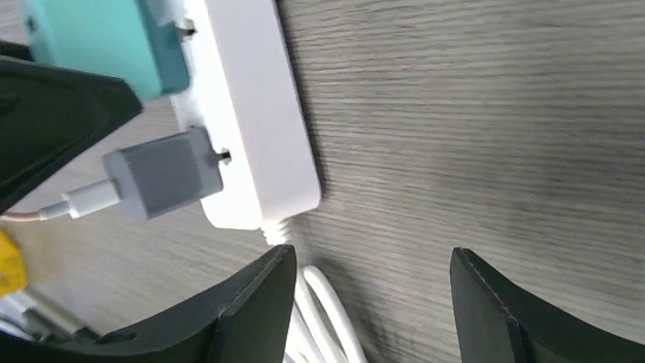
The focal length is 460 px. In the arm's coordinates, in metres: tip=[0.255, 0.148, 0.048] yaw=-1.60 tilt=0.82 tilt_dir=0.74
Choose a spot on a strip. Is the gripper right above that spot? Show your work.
Strip: at (254, 70)
Where the gripper would land: (428, 222)
Gap right in the image: about -0.067 m
Gap up in the image: about 0.054 m
Image right, in the arm's axes = (cos(yaw), sin(yaw)) = (cos(-1.60), sin(-1.60)) = (-0.029, -1.000)
Image up, in the arm's axes = (-sin(yaw), cos(yaw)) = (1.000, -0.029)
Move = gap right * image right + gap up * image up = -0.067 * (-0.029, -1.000) + 0.054 * (1.000, -0.029) = (0.056, 0.065) m
New position = tip + move = (0.255, 0.148) + (0.056, 0.065) = (0.311, 0.213) m
Length of the move = sqrt(0.056^2 + 0.065^2) = 0.086 m
Lined up (within 0.02 m)? 0.086 >= 0.02, so no
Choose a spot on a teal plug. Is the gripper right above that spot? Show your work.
Teal plug: at (106, 33)
Where the gripper would land: (428, 222)
Gap right in the image: about -0.095 m
Gap up in the image: about 0.067 m
Image right, in the arm's axes = (cos(yaw), sin(yaw)) = (cos(-1.60), sin(-1.60)) = (-0.029, -1.000)
Image up, in the arm's axes = (-sin(yaw), cos(yaw)) = (1.000, -0.029)
Move = gap right * image right + gap up * image up = -0.095 * (-0.029, -1.000) + 0.067 * (1.000, -0.029) = (0.070, 0.093) m
New position = tip + move = (0.255, 0.148) + (0.070, 0.093) = (0.325, 0.241) m
Length of the move = sqrt(0.070^2 + 0.093^2) = 0.116 m
Lined up (within 0.02 m)? 0.116 >= 0.02, so no
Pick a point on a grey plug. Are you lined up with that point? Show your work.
Grey plug: at (160, 175)
Where the gripper would land: (428, 222)
Gap right in the image: about -0.085 m
Gap up in the image: about 0.016 m
Image right, in the arm's axes = (cos(yaw), sin(yaw)) = (cos(-1.60), sin(-1.60)) = (-0.029, -1.000)
Image up, in the arm's axes = (-sin(yaw), cos(yaw)) = (1.000, -0.029)
Move = gap right * image right + gap up * image up = -0.085 * (-0.029, -1.000) + 0.016 * (1.000, -0.029) = (0.018, 0.085) m
New position = tip + move = (0.255, 0.148) + (0.018, 0.085) = (0.273, 0.233) m
Length of the move = sqrt(0.018^2 + 0.085^2) = 0.087 m
Lined up (within 0.02 m)? 0.087 >= 0.02, so no
